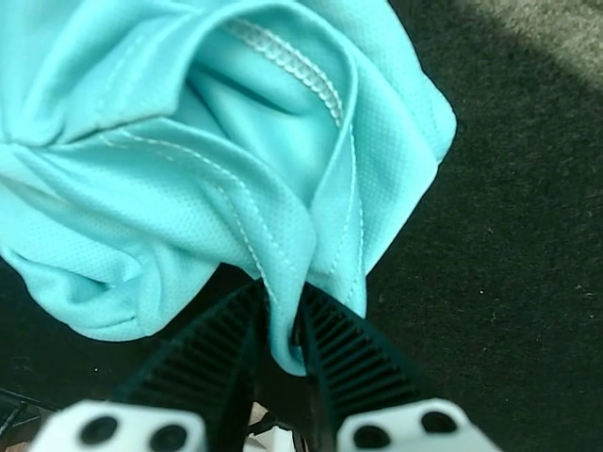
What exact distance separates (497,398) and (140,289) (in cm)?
16.5

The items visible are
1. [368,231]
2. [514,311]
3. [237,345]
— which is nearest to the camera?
[237,345]

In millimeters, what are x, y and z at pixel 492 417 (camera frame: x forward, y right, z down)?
(205, 87, 92)

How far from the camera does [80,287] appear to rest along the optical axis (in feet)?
0.469

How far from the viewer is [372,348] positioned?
9.8 cm

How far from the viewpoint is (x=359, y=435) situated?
74 millimetres

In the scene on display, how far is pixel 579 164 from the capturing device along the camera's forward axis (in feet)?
0.467

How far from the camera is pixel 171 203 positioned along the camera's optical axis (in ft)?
0.403

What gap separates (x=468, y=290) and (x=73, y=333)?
6.77 inches

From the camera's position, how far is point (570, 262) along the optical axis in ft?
0.527

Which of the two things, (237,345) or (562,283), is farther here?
(562,283)

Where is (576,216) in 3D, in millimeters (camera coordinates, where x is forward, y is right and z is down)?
(151, 94, -4)

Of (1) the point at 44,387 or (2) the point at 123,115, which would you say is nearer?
(2) the point at 123,115

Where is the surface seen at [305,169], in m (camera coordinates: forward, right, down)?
(0.123, -0.002, -0.016)

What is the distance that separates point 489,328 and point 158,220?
0.138m

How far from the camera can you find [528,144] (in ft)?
0.459

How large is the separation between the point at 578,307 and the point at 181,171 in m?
0.160

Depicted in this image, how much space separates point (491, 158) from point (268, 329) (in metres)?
0.092

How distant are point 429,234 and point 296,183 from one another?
2.42 inches

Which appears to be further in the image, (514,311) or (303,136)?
(514,311)

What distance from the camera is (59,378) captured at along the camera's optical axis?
0.206 metres

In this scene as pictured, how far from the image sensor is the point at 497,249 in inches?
6.27

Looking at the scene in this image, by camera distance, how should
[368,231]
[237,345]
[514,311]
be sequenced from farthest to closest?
[514,311]
[368,231]
[237,345]
